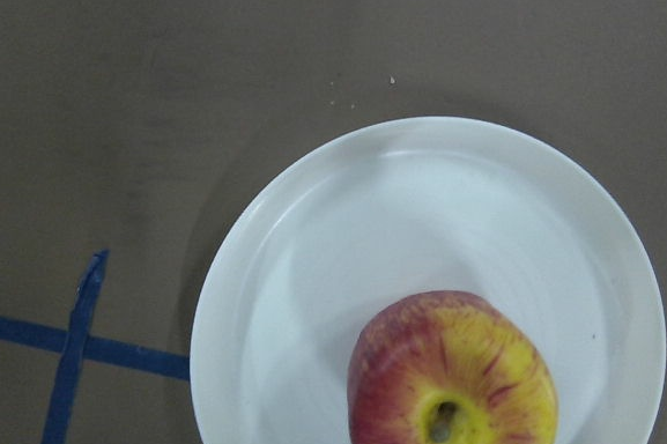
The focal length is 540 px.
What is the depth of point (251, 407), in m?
0.217
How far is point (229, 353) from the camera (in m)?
0.215
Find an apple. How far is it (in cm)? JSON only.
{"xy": [450, 383], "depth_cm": 17.2}
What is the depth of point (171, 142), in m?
0.221
